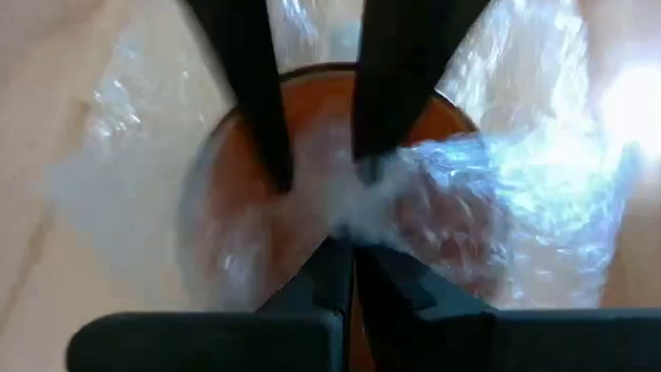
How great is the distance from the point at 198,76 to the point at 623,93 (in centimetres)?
26.0

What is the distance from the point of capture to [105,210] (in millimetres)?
164

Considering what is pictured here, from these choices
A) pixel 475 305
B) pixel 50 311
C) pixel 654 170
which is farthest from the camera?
pixel 654 170

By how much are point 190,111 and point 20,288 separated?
0.11m

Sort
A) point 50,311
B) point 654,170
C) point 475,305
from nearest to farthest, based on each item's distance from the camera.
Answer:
point 475,305, point 50,311, point 654,170

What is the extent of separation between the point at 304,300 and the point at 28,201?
173 millimetres

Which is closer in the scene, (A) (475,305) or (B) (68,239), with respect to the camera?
(A) (475,305)

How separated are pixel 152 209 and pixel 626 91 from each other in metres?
0.29

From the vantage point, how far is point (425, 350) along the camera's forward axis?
5.1 cm

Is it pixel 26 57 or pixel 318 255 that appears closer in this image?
pixel 318 255

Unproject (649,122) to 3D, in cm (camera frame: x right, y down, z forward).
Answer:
(20.0, -4.0, 21.3)

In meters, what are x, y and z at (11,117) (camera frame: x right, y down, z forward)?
(-0.159, -0.034, 0.167)

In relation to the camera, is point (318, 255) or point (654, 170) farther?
point (654, 170)

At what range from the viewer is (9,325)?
5.92 inches

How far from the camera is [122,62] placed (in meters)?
0.18

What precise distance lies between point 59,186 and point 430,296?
183mm

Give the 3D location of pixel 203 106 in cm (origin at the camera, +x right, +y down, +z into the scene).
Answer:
(-6.8, -4.2, 18.0)

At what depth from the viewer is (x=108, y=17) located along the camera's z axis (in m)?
0.18

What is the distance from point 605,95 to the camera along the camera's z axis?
213 millimetres

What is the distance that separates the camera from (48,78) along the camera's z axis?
17.3 centimetres

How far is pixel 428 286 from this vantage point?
0.220 ft

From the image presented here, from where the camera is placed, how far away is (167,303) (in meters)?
0.16

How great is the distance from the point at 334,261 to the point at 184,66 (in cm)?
15.7
